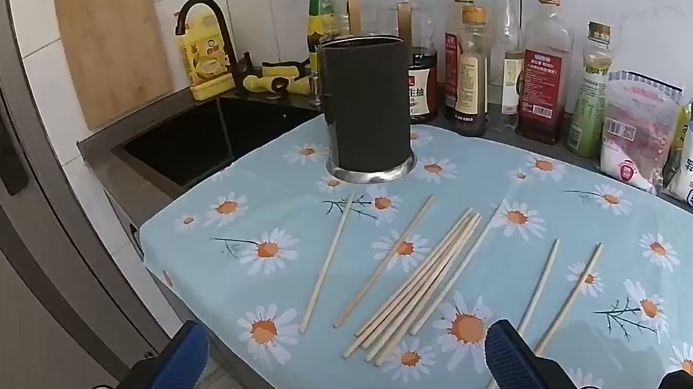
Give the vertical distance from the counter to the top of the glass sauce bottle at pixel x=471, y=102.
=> 18.4 cm
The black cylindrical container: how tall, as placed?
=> 15.9 cm
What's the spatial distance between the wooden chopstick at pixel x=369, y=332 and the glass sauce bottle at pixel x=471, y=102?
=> 37.3 cm
